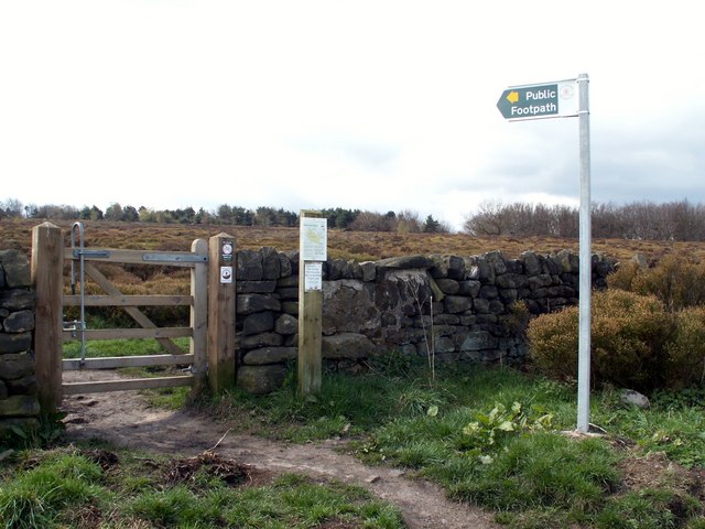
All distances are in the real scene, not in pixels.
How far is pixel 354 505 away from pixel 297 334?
332 cm

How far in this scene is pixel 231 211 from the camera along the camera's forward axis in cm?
4825

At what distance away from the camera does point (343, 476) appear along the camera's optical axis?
210 inches

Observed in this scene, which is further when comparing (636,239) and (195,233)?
(636,239)

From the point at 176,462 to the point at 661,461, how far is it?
3873mm

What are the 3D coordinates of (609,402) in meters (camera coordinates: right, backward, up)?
(2.71, -6.89, -1.46)

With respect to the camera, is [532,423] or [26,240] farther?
[26,240]

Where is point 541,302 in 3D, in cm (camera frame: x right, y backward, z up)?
(295, -1020, -59)

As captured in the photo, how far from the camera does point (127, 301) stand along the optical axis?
6.93 meters

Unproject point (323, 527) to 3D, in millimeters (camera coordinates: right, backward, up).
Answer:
(-192, -4293, -1726)

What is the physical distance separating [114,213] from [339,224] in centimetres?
1673

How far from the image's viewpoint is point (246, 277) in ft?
24.9

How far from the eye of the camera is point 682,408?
270 inches

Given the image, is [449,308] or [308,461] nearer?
[308,461]

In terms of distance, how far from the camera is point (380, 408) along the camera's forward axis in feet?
23.0

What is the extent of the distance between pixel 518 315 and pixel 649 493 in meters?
4.88

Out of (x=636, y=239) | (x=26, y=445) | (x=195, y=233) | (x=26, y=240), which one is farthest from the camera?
(x=636, y=239)

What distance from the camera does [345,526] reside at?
14.2 feet

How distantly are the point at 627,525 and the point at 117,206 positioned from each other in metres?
48.2

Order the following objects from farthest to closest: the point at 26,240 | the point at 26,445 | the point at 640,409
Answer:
the point at 26,240 → the point at 640,409 → the point at 26,445

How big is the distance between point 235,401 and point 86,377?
3.22 m

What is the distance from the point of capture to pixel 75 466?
4691 millimetres

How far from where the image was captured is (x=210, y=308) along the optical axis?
7441 millimetres
